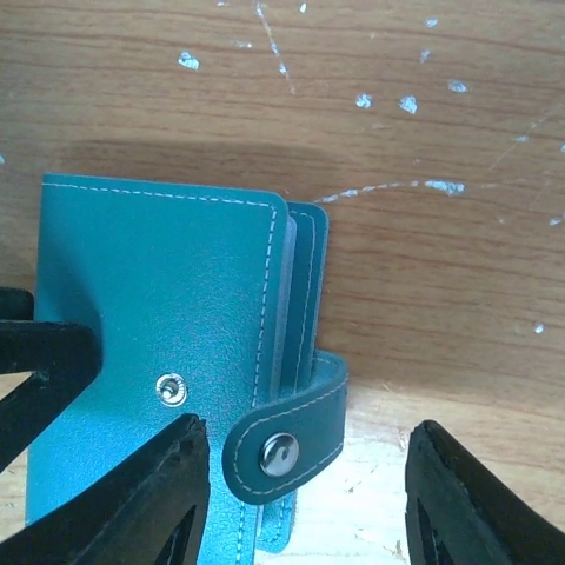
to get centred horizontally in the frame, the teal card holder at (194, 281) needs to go right.
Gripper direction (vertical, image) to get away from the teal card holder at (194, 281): down.
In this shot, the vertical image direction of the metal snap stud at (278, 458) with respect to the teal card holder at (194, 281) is down.
